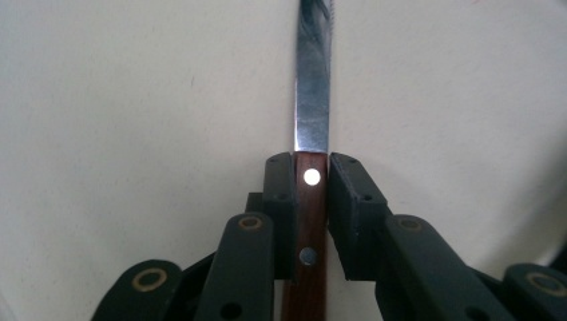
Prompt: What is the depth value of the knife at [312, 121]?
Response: 105 millimeters

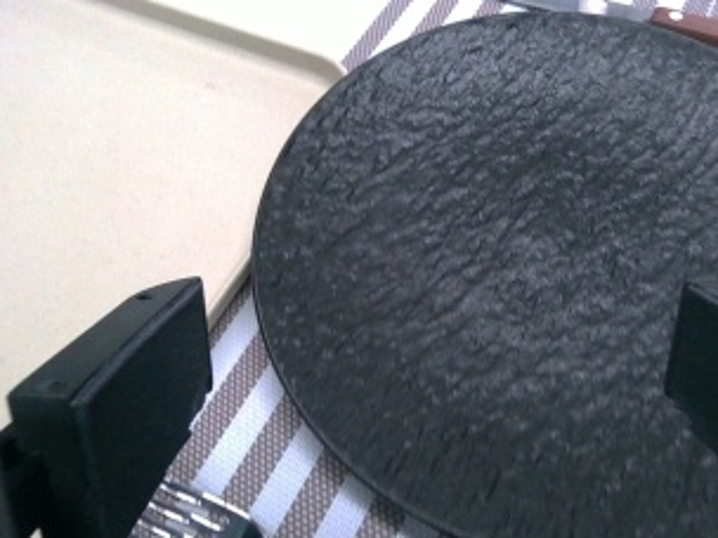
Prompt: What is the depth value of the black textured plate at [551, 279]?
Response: 178 millimeters

